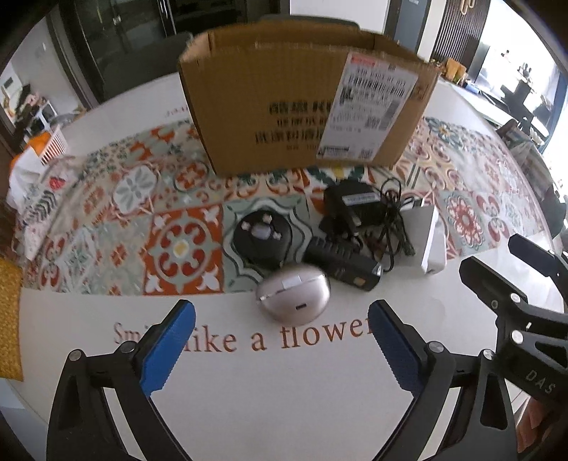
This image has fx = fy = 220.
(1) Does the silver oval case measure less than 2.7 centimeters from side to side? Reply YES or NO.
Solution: NO
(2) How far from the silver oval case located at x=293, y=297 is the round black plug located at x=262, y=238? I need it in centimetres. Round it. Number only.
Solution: 6
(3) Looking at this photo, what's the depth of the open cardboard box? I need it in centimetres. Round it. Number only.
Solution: 17
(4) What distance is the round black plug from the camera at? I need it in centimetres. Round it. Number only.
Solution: 19
